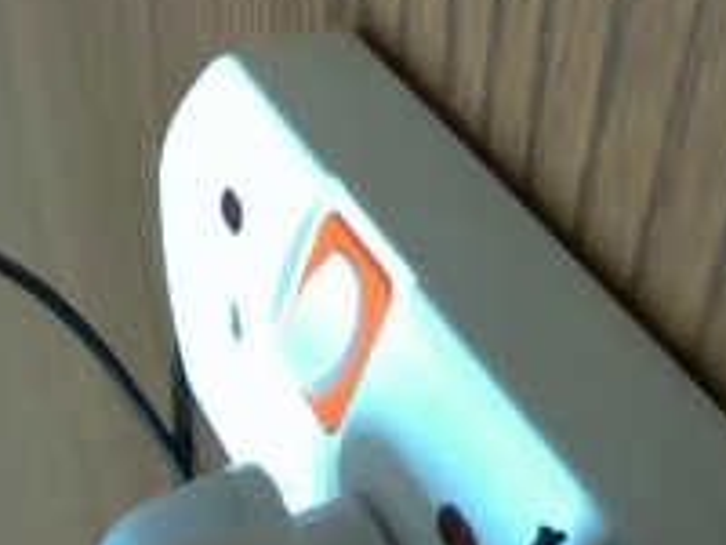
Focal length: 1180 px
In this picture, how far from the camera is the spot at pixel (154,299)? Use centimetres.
It's 32.6 centimetres away.
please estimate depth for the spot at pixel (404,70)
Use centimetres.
Close to 15.0 centimetres.
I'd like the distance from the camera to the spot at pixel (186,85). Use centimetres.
24.1 centimetres, roughly.
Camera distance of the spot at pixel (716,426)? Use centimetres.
Approximately 10.6 centimetres.
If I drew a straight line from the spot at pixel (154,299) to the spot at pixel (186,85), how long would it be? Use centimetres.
approx 9.8 centimetres
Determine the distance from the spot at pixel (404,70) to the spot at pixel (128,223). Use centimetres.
Around 18.9 centimetres.
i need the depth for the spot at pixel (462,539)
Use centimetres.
That's 11.3 centimetres.
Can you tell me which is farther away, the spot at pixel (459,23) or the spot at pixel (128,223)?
The spot at pixel (128,223) is the farther one.
